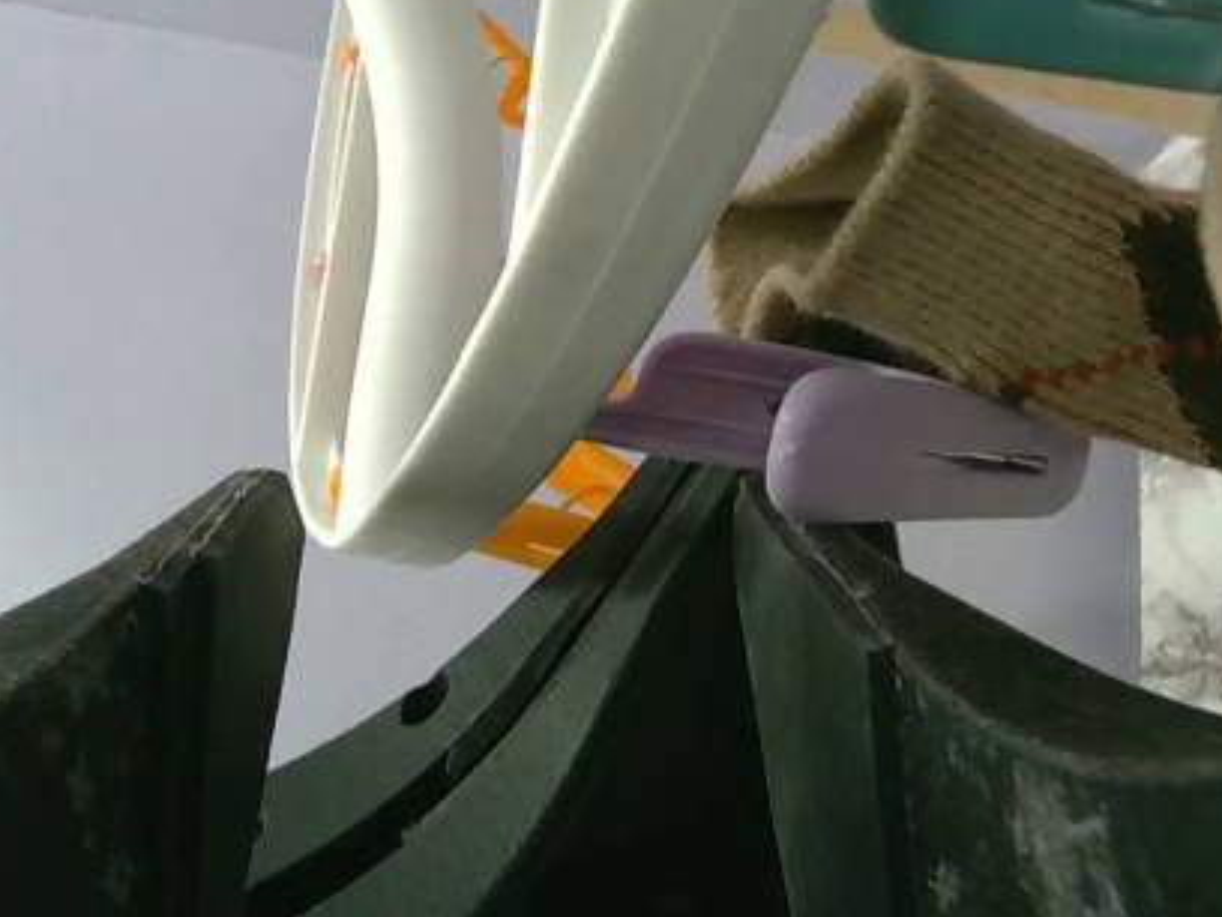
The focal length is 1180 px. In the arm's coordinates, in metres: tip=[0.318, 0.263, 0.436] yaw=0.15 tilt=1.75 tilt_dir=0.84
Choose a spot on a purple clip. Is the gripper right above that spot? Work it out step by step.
Purple clip: at (855, 442)
Where the gripper would land: (508, 507)
Error right in the picture: about 0.017 m
Error up in the picture: about -0.019 m (measured in the arm's xy plane; from this camera angle, the point appears above the landing spot)
Picture right, in the arm's axes = (cos(yaw), sin(yaw)) = (cos(0.15), sin(0.15)) = (0.989, 0.149)
Picture up, in the arm's axes = (-sin(yaw), cos(yaw)) = (-0.149, 0.989)
Move = error right * picture right + error up * picture up = 0.017 * (0.989, 0.149) + (-0.019) * (-0.149, 0.989) = (0.020, -0.016) m
Target = tip + move = (0.318, 0.263) + (0.020, -0.016) = (0.338, 0.247) m
Distance to move = sqrt(0.020^2 + (-0.016)^2) = 0.026 m
Lined up (within 0.02 m)? 0.026 >= 0.02, so no
